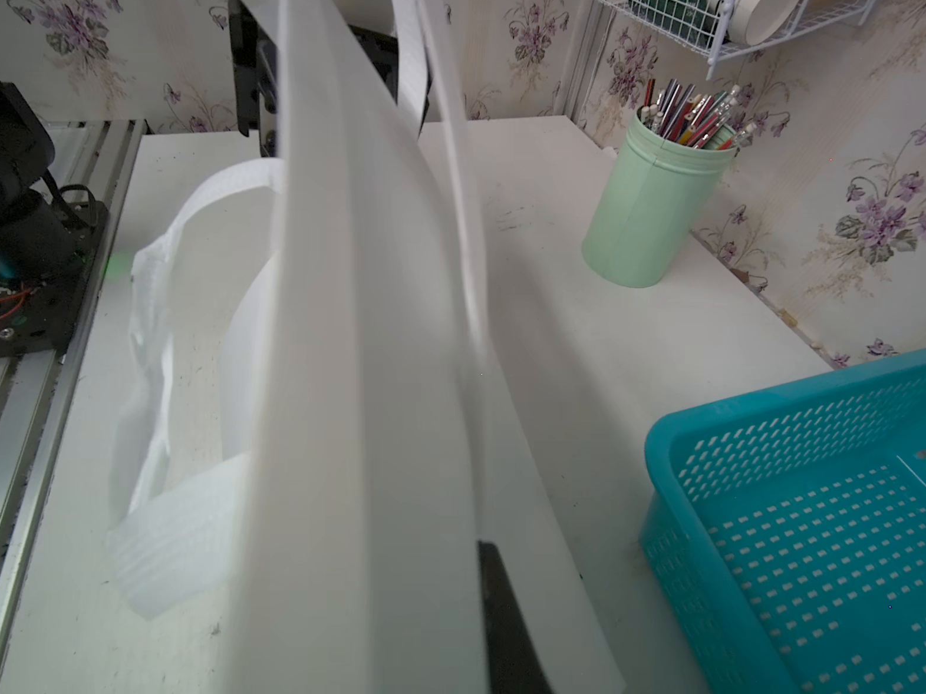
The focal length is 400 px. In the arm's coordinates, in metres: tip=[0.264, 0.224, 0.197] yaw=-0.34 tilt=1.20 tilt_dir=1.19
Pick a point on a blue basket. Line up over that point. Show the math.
Blue basket: pixel (833, 538)
Going straight down, the gripper lands at: (427, 658)
Gap right in the image ≈ 0.315 m
Gap up in the image ≈ 0.076 m
Image right, in the arm's axes = (cos(yaw), sin(yaw)) = (cos(-0.34), sin(-0.34)) = (0.943, -0.333)
Image up, in the arm's axes = (-sin(yaw), cos(yaw)) = (0.333, 0.943)
Move = gap right * image right + gap up * image up = 0.315 * (0.943, -0.333) + 0.076 * (0.333, 0.943) = (0.322, -0.033) m
Target = tip + move = (0.264, 0.224) + (0.322, -0.033) = (0.586, 0.191) m
Distance to move = sqrt(0.322^2 + (-0.033)^2) = 0.324 m
Lined up to begin with (within 0.02 m)? 0.324 >= 0.02, so no
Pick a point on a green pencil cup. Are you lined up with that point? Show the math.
Green pencil cup: pixel (665, 177)
Going straight down, the gripper lands at: (427, 658)
Gap right in the image ≈ 0.198 m
Gap up in the image ≈ 0.336 m
Image right, in the arm's axes = (cos(yaw), sin(yaw)) = (cos(-0.34), sin(-0.34)) = (0.943, -0.333)
Image up, in the arm's axes = (-sin(yaw), cos(yaw)) = (0.333, 0.943)
Move = gap right * image right + gap up * image up = 0.198 * (0.943, -0.333) + 0.336 * (0.333, 0.943) = (0.299, 0.251) m
Target = tip + move = (0.264, 0.224) + (0.299, 0.251) = (0.563, 0.475) m
Distance to move = sqrt(0.299^2 + 0.251^2) = 0.390 m
Lined up (within 0.02 m)? 0.390 >= 0.02, so no
